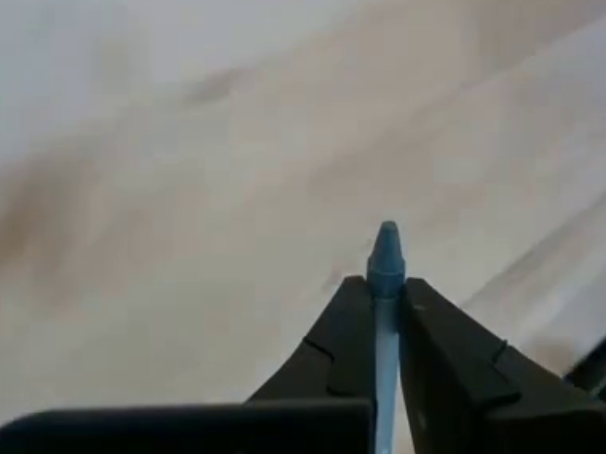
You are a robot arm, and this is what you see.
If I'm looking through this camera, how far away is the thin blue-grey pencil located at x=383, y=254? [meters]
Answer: Roughly 0.104 meters from the viewpoint.
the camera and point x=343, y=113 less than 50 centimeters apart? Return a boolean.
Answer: true
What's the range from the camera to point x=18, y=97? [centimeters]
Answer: Depth: 15.5 centimeters.
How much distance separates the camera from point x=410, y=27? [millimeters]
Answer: 214 millimeters from the camera.
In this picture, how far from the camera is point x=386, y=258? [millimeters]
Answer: Somewhere near 103 millimeters.
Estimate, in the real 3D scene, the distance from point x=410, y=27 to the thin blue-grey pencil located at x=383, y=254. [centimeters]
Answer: That's roughly 14.5 centimeters.
